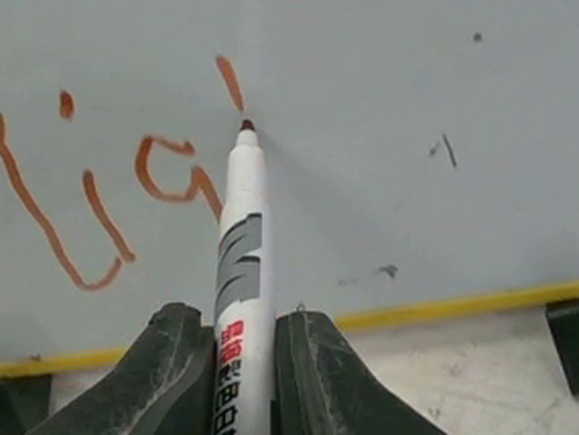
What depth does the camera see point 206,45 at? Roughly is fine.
The camera is 19 centimetres from point 206,45.

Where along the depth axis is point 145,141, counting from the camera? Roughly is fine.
The camera is 20 centimetres from point 145,141.

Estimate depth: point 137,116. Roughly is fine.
The depth is 20 centimetres.

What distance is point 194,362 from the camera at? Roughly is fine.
Roughly 11 centimetres.

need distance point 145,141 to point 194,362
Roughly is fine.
Roughly 10 centimetres in a straight line.

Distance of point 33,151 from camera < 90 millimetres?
nope

